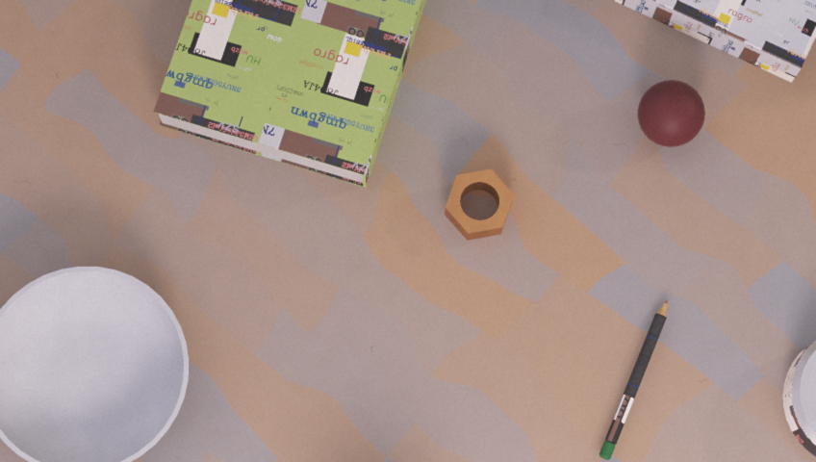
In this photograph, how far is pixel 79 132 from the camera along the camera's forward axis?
119.5 cm

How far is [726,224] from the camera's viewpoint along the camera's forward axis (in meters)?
1.19

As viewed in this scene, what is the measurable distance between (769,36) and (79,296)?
467mm

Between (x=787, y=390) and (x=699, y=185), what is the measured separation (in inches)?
5.68

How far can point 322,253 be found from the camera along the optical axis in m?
1.18

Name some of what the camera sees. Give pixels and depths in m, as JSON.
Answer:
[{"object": "ball", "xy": [671, 113], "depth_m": 1.157}, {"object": "bowl", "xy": [89, 368], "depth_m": 1.157}]

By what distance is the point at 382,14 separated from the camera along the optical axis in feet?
3.88

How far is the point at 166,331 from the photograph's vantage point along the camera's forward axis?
1.15 meters

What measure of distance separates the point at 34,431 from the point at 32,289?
88 mm

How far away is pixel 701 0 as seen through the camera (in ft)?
3.89

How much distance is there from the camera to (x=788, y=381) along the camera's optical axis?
3.754 ft

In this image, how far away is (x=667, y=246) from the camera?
3.876 ft

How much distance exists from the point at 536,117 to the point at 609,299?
128mm

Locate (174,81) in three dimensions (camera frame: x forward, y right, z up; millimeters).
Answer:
(1170, -148, 95)

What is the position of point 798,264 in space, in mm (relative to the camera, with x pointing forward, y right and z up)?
(1180, 249, -21)
